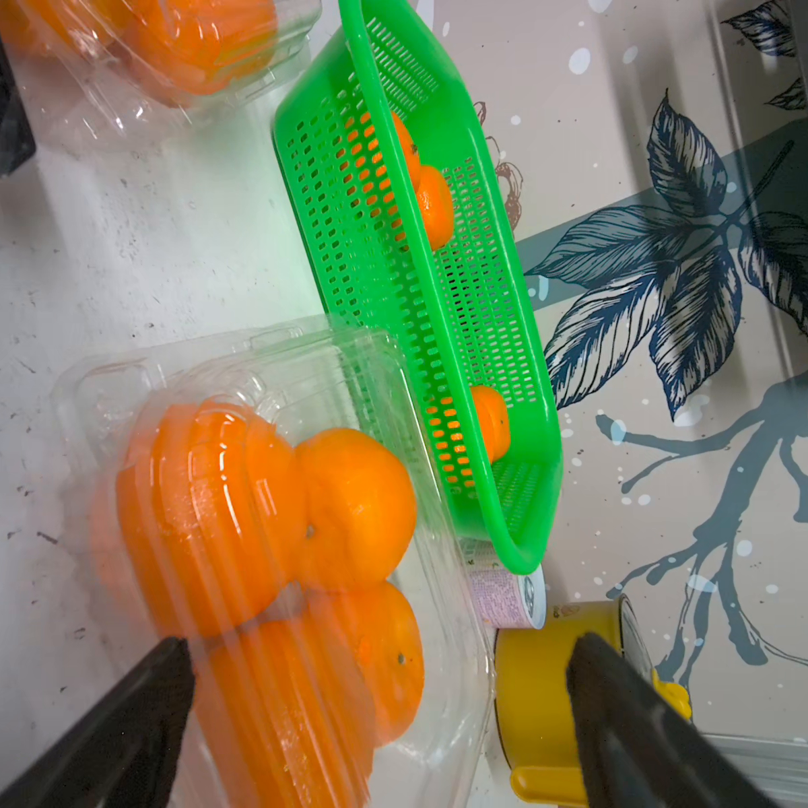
Q: Is the pixel column number of the yellow pot seen at (x=531, y=654) lower than that of the image's centre column?
A: no
Q: If this photo were printed mirror-reversed across a two-page spread, which page would the yellow pot seen at (x=531, y=654) be on, left or right?
A: left
